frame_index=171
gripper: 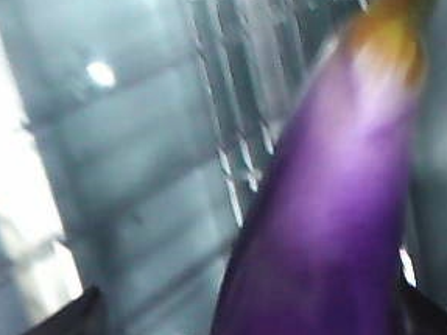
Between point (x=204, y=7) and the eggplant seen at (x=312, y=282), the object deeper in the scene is point (x=204, y=7).
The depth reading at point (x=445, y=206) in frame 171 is 0.295 m.
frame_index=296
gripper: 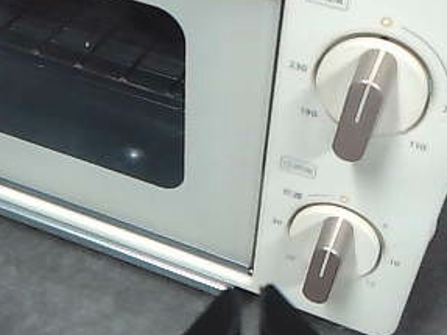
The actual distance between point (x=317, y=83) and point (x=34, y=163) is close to 0.154 m.
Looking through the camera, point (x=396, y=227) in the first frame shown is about 0.117 m away.
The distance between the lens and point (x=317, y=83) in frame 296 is 0.216 m.
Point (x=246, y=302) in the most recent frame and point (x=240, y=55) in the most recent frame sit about 0.145 m from each other.
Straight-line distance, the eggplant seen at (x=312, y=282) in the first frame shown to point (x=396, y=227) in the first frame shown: 0.018 m.
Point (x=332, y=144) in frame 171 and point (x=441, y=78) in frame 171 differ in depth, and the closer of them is point (x=332, y=144) in frame 171.
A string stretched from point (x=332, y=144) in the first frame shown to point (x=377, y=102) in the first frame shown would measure 0.011 m.
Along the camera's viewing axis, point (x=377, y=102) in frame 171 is 0.117 m out.
